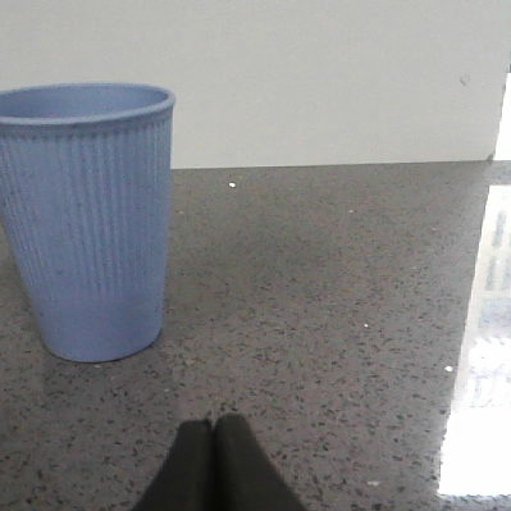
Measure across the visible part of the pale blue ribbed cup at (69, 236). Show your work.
Actual size ≈ 12.2 cm
Edges: (69, 85), (69, 359)
Size in pixels = 359 - 85 = 274 px
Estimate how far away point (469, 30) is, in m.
0.486
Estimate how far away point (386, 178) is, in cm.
49.6
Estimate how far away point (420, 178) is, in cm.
49.3
